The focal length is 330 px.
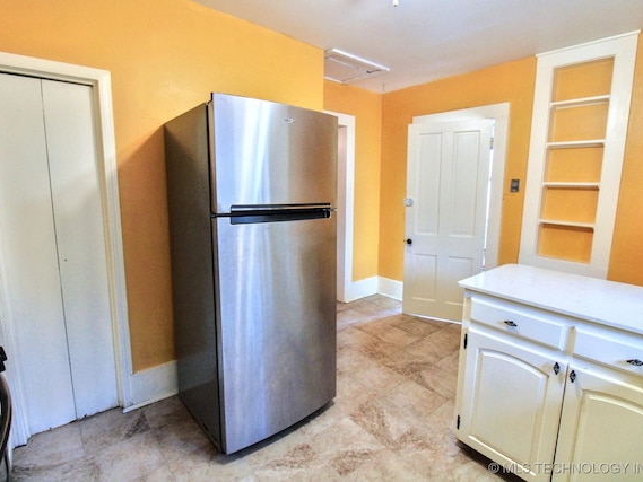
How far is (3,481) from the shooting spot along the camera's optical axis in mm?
963

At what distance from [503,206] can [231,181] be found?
254 centimetres

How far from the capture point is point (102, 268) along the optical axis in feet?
6.51

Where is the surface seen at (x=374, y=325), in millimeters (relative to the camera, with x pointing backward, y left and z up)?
(-3331, -537, -848)

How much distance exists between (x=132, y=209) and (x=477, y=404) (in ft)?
7.00

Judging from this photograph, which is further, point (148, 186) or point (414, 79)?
point (414, 79)

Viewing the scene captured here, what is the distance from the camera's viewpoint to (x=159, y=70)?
6.48 ft

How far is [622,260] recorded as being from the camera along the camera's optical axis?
2374mm

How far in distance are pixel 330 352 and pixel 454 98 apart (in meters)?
2.71

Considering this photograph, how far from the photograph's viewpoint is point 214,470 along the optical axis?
5.40 feet

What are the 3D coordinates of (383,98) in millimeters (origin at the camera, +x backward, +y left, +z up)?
(-3874, -730, 1658)

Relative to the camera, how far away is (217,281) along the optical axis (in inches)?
60.8

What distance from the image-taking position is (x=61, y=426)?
1.95 m

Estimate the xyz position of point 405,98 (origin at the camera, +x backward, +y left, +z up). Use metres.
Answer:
(-3.66, -0.93, 1.57)

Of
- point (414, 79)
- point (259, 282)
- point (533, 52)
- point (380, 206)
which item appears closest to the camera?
point (259, 282)

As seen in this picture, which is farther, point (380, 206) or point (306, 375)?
point (380, 206)

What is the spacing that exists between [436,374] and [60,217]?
8.54 ft

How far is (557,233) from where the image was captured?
2746mm

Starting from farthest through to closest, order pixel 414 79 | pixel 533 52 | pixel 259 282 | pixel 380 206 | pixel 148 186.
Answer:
pixel 380 206
pixel 414 79
pixel 533 52
pixel 148 186
pixel 259 282

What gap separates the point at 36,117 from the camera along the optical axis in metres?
1.74

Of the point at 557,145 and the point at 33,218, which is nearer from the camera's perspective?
the point at 33,218

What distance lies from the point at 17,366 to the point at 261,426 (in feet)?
4.23

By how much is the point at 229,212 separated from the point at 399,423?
5.08 feet
